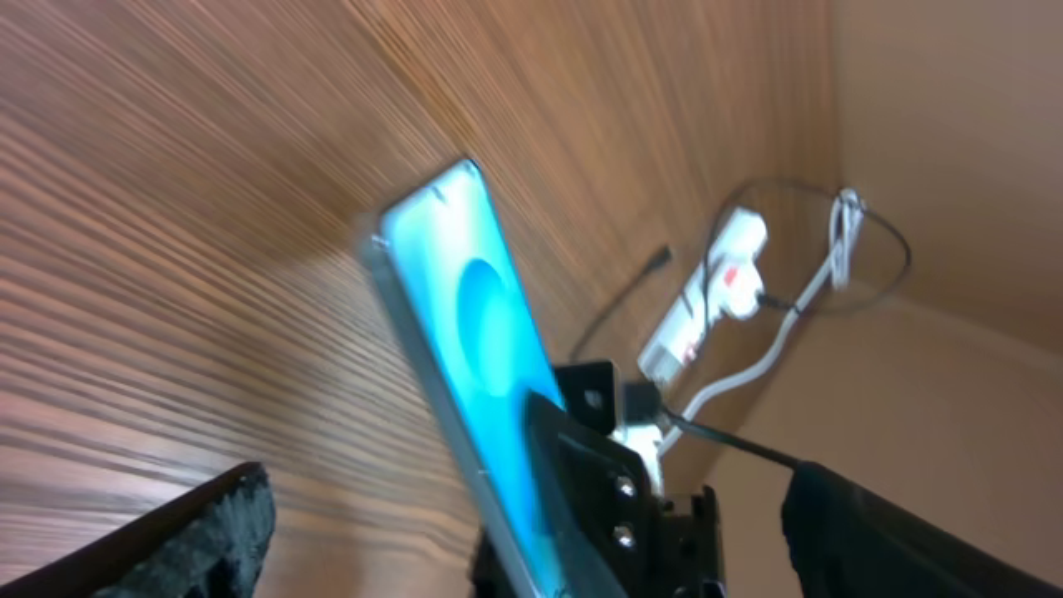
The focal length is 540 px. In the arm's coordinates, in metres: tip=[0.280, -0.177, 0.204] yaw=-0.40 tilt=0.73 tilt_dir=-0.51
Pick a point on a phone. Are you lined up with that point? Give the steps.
Phone: pixel (434, 254)
Spot straight below the gripper: (203, 185)
Offset right in the image ~ 0.023 m
Offset up in the image ~ 0.016 m (measured parallel to the ground, though from here the point appears below the landing spot)
Image right, in the arm's axes = (cos(yaw), sin(yaw)) = (cos(-0.40), sin(-0.40)) = (0.921, -0.389)
Image up, in the arm's axes = (-sin(yaw), cos(yaw)) = (0.389, 0.921)
Move = offset right * image right + offset up * image up = 0.023 * (0.921, -0.389) + 0.016 * (0.389, 0.921) = (0.027, 0.006) m
Target = tip + move = (0.280, -0.177) + (0.027, 0.006) = (0.307, -0.171) m
Distance to move = sqrt(0.027**2 + 0.006**2) = 0.028 m
Lined up (within 0.02 m)? 0.028 >= 0.02, so no
